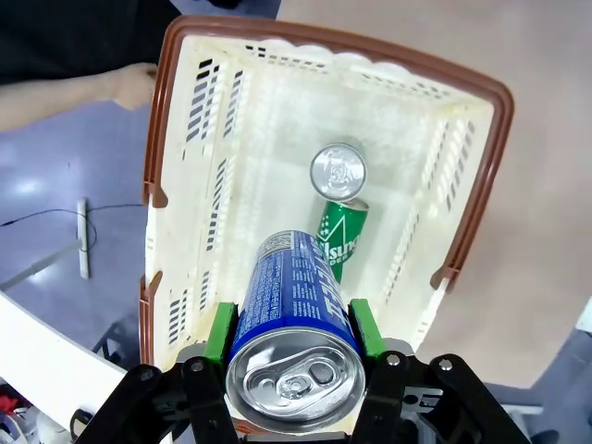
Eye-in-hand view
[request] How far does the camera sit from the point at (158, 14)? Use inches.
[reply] 19.6
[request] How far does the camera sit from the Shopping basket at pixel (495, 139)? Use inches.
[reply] 7.3
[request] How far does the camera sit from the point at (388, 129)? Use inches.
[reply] 15.3
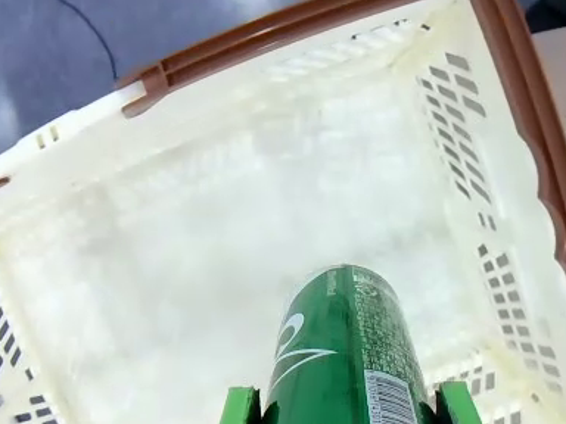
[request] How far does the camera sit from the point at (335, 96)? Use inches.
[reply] 15.3
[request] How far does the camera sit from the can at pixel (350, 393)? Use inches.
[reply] 4.8
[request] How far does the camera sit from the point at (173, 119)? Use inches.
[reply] 11.0
